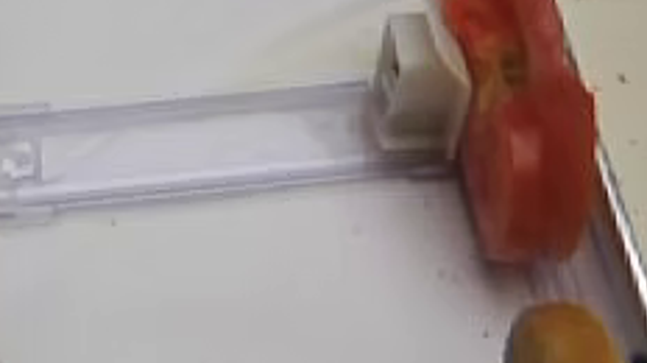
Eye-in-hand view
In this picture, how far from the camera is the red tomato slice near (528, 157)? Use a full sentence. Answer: In this image, the depth of the red tomato slice near (528, 157) is roughly 347 millimeters.
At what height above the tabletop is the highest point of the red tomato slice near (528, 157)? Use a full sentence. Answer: The top of the red tomato slice near (528, 157) is 63 millimeters above the tabletop.
